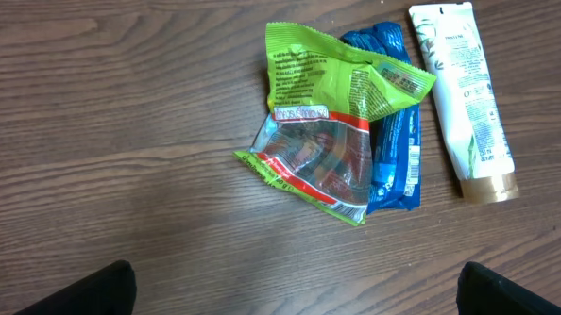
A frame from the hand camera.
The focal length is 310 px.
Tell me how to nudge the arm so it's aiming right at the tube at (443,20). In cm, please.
Right: 15.8 cm, then up: 7.4 cm
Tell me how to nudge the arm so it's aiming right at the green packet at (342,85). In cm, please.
Right: 4.1 cm, then up: 2.5 cm
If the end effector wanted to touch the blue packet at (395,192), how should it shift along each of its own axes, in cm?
Right: 9.7 cm, then down: 7.3 cm, then forward: 17.9 cm
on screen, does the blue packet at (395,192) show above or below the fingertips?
Above
